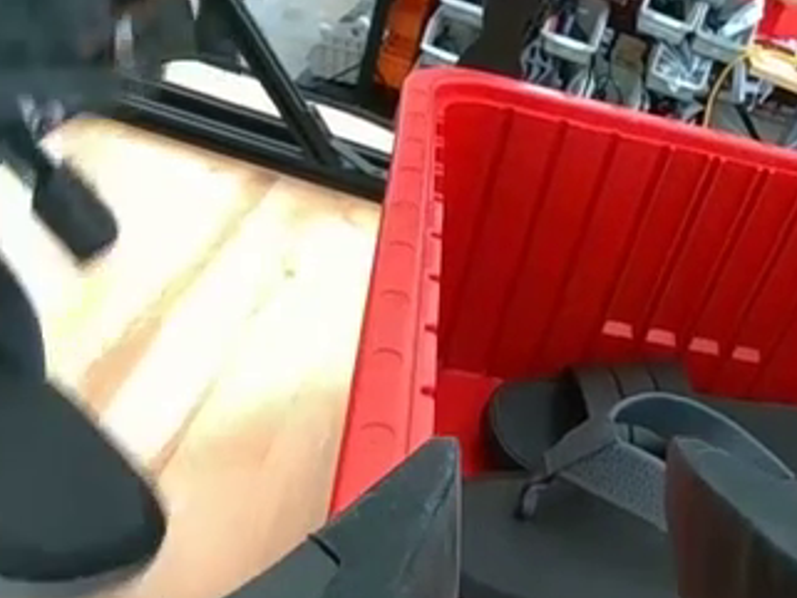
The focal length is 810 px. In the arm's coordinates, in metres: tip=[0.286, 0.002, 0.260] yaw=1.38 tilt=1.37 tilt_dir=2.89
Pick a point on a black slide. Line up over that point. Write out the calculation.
Black slide: pixel (569, 584)
Spot straight below the gripper: below the image
Gap right in the image ~ 0.090 m
Gap up in the image ~ 0.167 m
Image right, in the arm's axes = (cos(yaw), sin(yaw)) = (cos(1.38), sin(1.38)) = (0.190, 0.982)
Image up, in the arm's axes = (-sin(yaw), cos(yaw)) = (-0.982, 0.190)
Move = gap right * image right + gap up * image up = 0.090 * (0.190, 0.982) + 0.167 * (-0.982, 0.190) = (-0.147, 0.120) m
Target = tip + move = (0.286, 0.002) + (-0.147, 0.120) = (0.139, 0.122) m
Distance to move = sqrt((-0.147)**2 + 0.120**2) = 0.190 m
Lined up to begin with (within 0.02 m)? 0.190 >= 0.02, so no
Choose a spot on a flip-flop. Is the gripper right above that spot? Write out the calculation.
Flip-flop: pixel (537, 410)
Spot straight below the gripper: below the image
Gap right in the image ~ 0.095 m
Gap up in the image ~ 0.339 m
Image right, in the arm's axes = (cos(yaw), sin(yaw)) = (cos(1.38), sin(1.38)) = (0.190, 0.982)
Image up, in the arm's axes = (-sin(yaw), cos(yaw)) = (-0.982, 0.190)
Move = gap right * image right + gap up * image up = 0.095 * (0.190, 0.982) + 0.339 * (-0.982, 0.190) = (-0.315, 0.158) m
Target = tip + move = (0.286, 0.002) + (-0.315, 0.158) = (-0.029, 0.160) m
Distance to move = sqrt((-0.315)**2 + 0.158**2) = 0.352 m
Lined up (within 0.02 m)? 0.352 >= 0.02, so no
